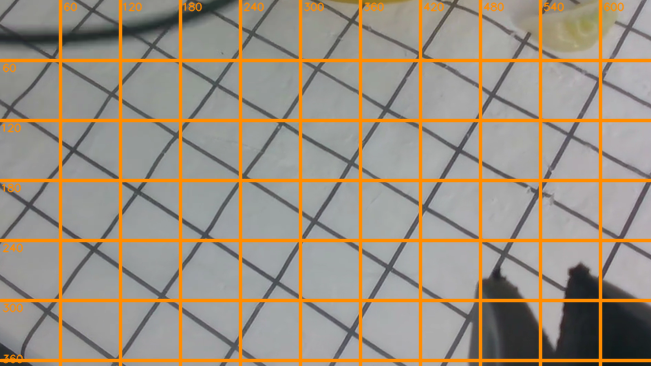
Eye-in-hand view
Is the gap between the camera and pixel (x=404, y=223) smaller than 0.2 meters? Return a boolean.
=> False
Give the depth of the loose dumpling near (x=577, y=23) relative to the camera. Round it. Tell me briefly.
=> 0.36 meters.
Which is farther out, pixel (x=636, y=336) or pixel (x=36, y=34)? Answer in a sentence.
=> Pixel (x=36, y=34) is the farther one.
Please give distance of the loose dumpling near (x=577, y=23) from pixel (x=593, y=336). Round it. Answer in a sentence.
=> My estimate is 0.29 meters.
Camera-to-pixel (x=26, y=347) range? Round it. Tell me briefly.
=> 0.34 meters.
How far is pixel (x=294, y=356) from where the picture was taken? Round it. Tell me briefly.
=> 0.33 meters from the camera.
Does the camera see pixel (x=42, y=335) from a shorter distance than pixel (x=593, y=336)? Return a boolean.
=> False
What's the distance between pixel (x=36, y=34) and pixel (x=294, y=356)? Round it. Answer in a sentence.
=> I'd say 0.26 meters.
